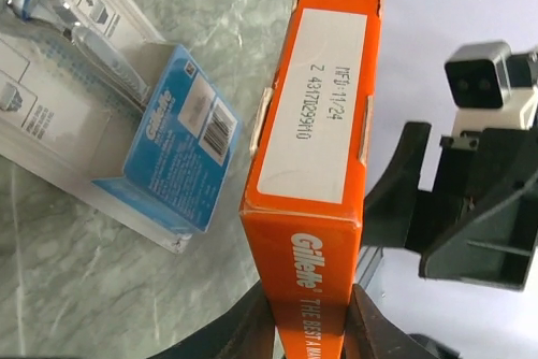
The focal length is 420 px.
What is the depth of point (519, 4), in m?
0.49
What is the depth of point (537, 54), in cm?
28.7
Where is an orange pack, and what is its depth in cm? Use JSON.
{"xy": [303, 200], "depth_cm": 8.1}
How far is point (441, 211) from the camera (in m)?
0.31
